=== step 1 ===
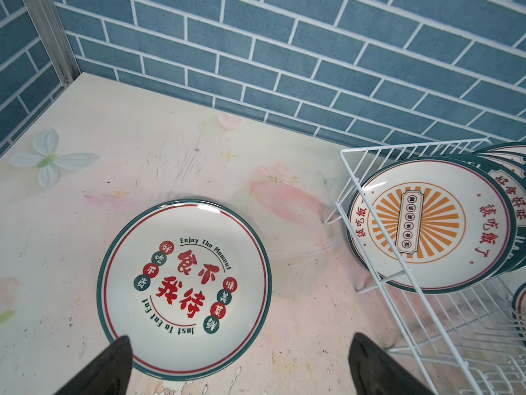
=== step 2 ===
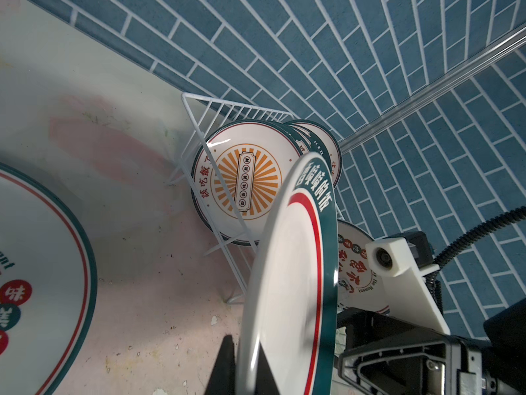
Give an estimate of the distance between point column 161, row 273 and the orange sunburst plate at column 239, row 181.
169mm.
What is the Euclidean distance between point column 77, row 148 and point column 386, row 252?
347mm.
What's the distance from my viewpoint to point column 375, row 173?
772mm.
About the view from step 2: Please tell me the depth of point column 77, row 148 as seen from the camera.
244mm.
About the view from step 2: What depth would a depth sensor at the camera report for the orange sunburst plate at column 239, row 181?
351mm.
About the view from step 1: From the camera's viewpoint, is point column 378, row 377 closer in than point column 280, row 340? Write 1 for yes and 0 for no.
1
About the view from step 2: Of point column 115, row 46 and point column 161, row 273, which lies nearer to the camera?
Point column 161, row 273.
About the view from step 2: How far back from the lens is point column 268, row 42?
455mm.
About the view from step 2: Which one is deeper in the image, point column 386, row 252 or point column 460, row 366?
Point column 386, row 252.
